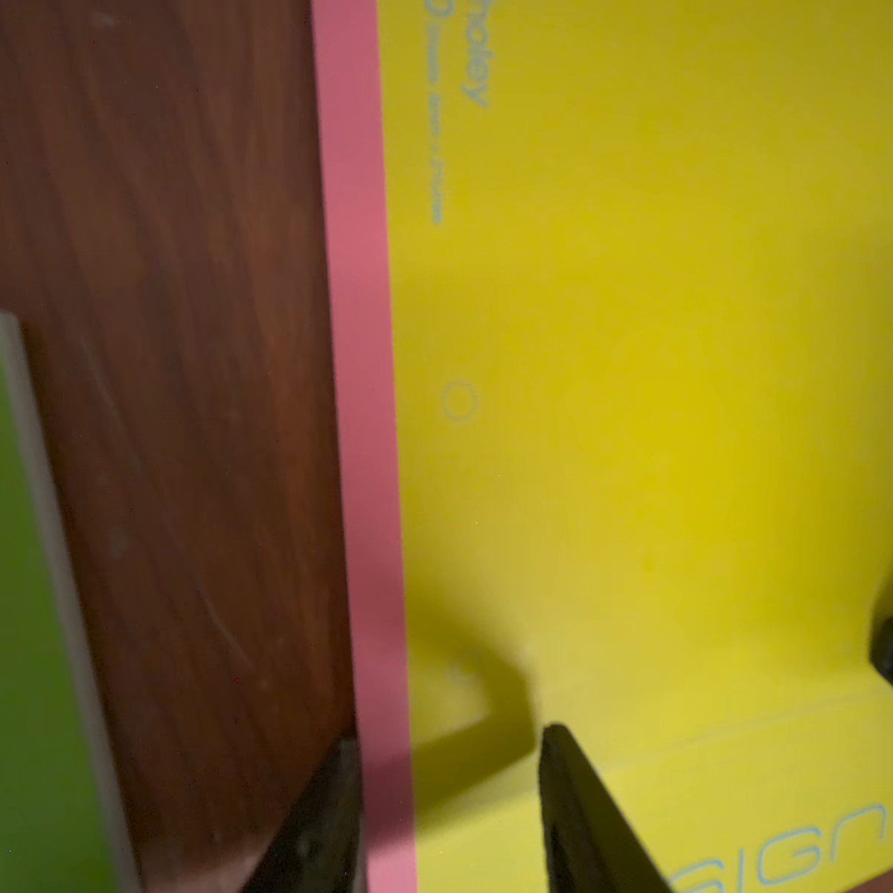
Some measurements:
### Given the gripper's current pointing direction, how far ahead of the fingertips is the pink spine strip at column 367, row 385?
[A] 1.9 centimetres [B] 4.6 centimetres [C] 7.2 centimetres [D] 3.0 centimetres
[A] 1.9 centimetres

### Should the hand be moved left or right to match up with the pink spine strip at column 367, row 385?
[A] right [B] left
[B] left

